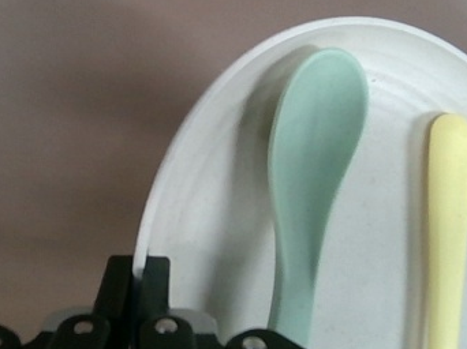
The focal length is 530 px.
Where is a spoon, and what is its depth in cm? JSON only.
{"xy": [322, 105], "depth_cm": 19.6}
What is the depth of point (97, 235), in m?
0.355
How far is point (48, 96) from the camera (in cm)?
33.9
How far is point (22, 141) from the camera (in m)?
0.337
